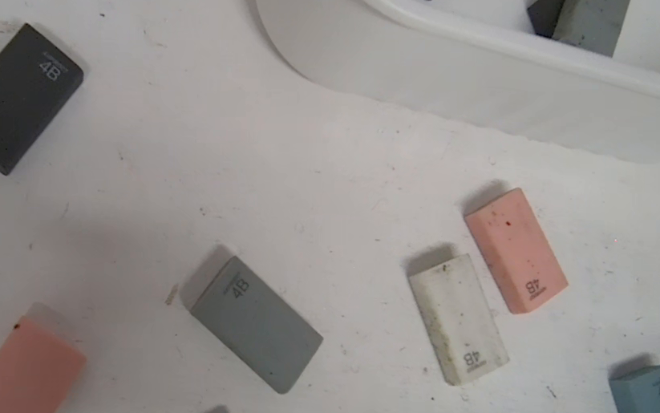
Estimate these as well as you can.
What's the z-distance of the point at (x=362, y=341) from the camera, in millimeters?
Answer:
217 millimeters
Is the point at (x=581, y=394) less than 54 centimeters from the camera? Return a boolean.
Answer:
true
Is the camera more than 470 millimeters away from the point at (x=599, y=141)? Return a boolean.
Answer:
false
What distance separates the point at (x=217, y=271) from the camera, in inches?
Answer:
7.7 inches
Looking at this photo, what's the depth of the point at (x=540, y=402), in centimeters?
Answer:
24.8 centimeters
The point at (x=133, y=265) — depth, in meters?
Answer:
0.183 meters
